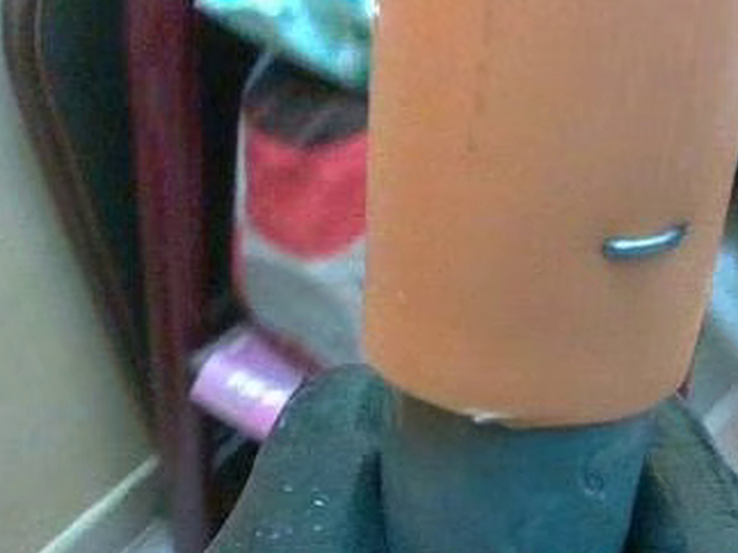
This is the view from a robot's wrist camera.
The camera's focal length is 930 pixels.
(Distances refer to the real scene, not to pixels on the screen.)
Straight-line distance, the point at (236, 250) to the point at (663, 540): 575 millimeters.
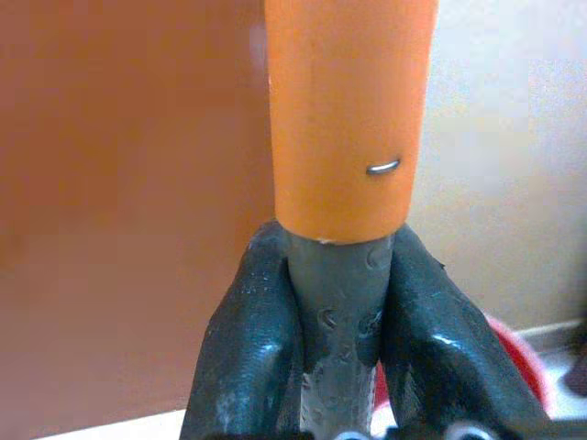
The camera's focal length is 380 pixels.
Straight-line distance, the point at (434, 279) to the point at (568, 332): 955 millimeters.
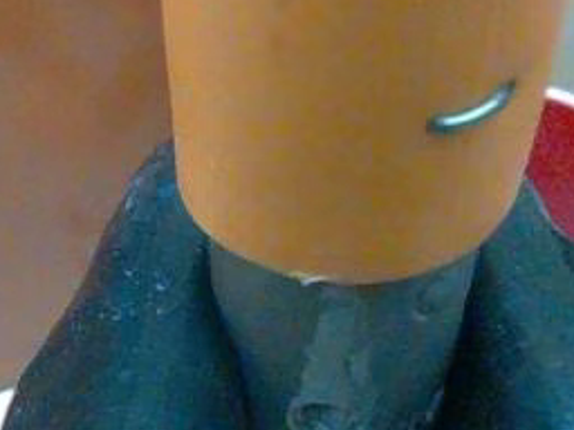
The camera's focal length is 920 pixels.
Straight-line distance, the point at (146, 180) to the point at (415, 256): 27 millimeters.
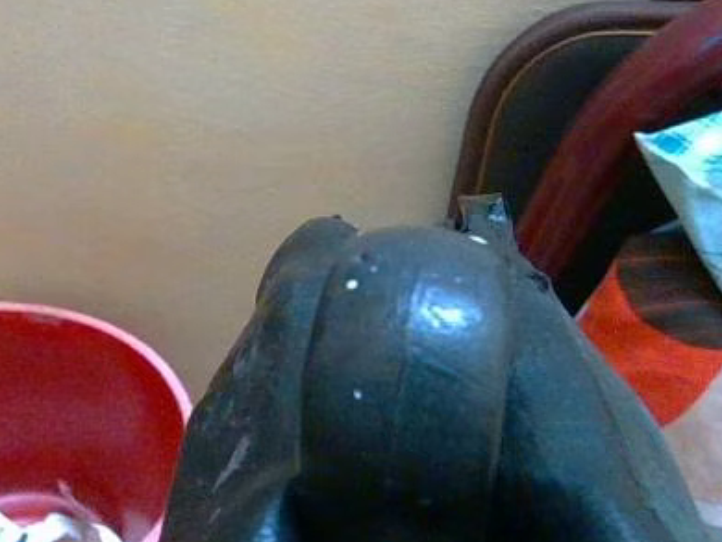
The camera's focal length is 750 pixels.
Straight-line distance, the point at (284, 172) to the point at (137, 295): 200 millimeters.
